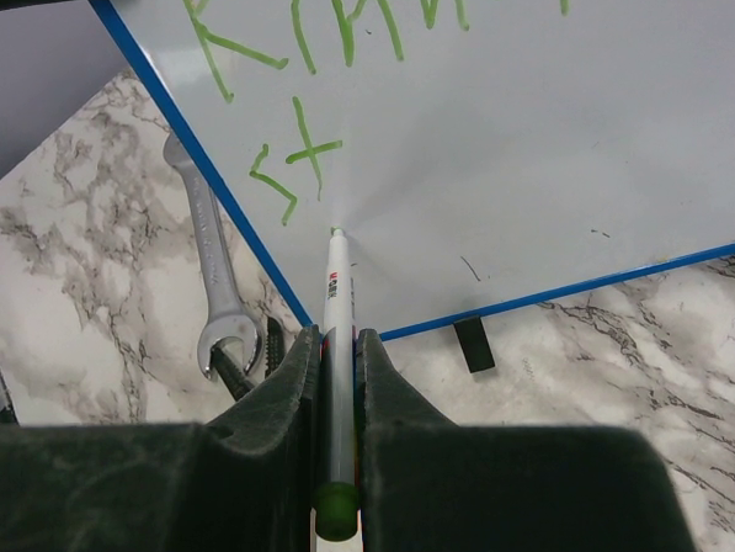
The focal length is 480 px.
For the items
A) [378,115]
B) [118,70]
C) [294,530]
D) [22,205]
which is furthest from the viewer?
[118,70]

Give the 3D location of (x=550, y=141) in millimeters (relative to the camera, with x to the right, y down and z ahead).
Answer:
(68, -50, 178)

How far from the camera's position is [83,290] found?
0.361 m

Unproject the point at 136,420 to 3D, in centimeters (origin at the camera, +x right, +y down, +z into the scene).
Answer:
(-14.5, 9.1, 30.0)

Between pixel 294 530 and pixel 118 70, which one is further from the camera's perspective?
pixel 118 70

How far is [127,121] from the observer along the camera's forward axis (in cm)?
43.0

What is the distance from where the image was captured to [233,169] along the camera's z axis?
0.602 ft

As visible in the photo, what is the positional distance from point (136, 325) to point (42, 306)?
0.100m

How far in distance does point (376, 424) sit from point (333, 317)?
7.2cm

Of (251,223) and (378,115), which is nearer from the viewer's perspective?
(378,115)

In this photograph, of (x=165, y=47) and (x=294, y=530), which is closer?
(x=294, y=530)

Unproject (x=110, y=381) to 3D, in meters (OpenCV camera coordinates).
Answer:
(-0.172, 0.070, 0.319)

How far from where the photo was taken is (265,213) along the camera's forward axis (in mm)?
197

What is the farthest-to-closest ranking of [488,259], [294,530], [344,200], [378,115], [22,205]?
[22,205] → [488,259] → [344,200] → [378,115] → [294,530]

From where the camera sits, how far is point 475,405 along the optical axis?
241 mm

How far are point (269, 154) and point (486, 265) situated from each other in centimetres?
10.6

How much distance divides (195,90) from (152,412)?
0.215 metres

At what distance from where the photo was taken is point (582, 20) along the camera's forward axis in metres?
0.151

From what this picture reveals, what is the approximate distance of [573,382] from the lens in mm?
231

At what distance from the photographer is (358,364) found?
0.116 metres

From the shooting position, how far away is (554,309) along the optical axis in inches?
9.75

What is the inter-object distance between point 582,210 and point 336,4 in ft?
0.407

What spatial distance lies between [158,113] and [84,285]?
0.162 m
